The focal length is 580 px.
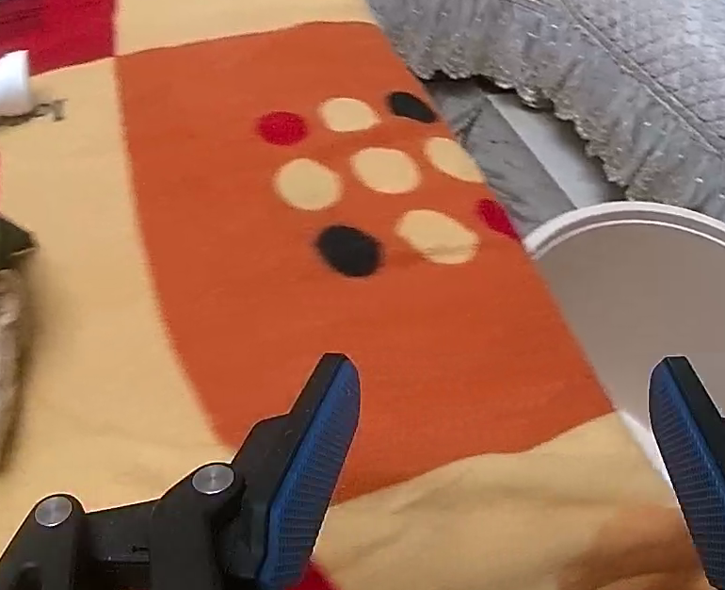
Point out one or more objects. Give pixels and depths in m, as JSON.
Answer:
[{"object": "orange patterned blanket", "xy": [343, 330], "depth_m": 0.231}, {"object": "quilted grey sofa", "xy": [691, 85], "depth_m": 0.711}]

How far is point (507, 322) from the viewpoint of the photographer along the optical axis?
23.5 centimetres

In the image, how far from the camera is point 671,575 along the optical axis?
0.17 meters

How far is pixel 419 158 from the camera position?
0.977ft

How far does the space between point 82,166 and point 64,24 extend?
7.85 inches

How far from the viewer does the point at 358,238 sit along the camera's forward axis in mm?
261

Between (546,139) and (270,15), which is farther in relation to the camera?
(546,139)

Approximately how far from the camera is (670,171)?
78.3 centimetres

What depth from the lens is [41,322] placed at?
0.743ft

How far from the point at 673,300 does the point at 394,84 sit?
28.3 cm

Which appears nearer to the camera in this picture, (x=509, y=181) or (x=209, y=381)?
(x=209, y=381)

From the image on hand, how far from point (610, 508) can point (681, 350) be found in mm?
333

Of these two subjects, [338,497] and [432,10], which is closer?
[338,497]

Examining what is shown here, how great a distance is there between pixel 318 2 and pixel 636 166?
2.169ft

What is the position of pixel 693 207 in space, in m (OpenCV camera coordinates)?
(0.483, -0.123, 0.748)

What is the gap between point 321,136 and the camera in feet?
1.01

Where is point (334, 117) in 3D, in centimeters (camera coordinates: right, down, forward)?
(-1.8, -9.8, 31.7)

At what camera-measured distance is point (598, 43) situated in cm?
90.5
